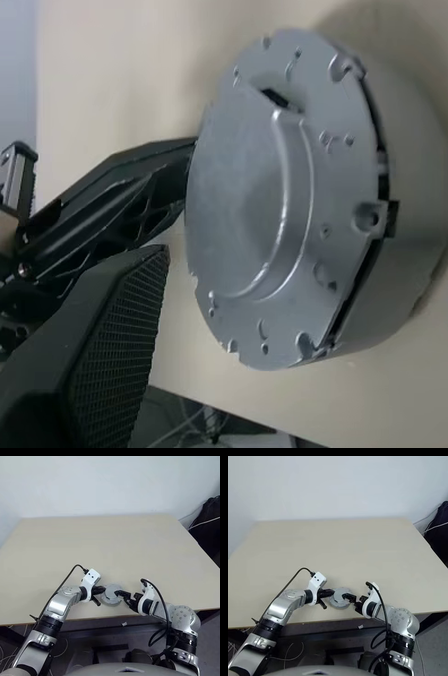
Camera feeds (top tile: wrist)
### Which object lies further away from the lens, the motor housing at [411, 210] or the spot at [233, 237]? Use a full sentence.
Between the motor housing at [411, 210] and the spot at [233, 237], the more distant from the lens is the spot at [233, 237].

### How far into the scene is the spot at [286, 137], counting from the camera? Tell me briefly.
The spot at [286, 137] is at a depth of 10.1 centimetres.

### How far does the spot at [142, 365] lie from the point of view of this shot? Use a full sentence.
Seen from the camera, the spot at [142, 365] lies at a depth of 8.5 centimetres.

